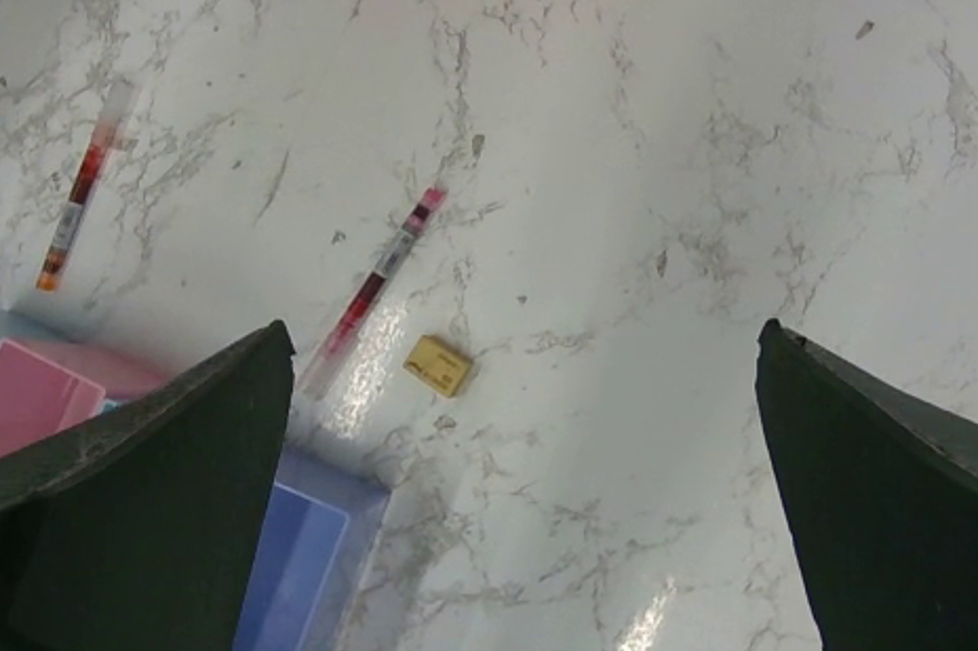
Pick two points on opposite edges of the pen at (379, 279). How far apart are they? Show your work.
True span ≈ 14.3 cm
Opposite edges: (306, 395), (437, 188)
Span in pixels = √((437 − 306)² + (395 − 188)²) = 245 px
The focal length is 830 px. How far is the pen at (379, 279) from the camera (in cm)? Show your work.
Distance from the camera = focal length × true span / span in pixels = 830 × 14.3 / 245 = 48.4 cm
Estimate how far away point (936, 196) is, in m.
0.441
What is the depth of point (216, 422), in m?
0.114
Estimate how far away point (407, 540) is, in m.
0.458
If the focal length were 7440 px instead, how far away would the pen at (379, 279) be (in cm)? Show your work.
Distance from the camera = focal length × true span / span in pixels = 7440 × 14.3 / 245 = 434.3 cm
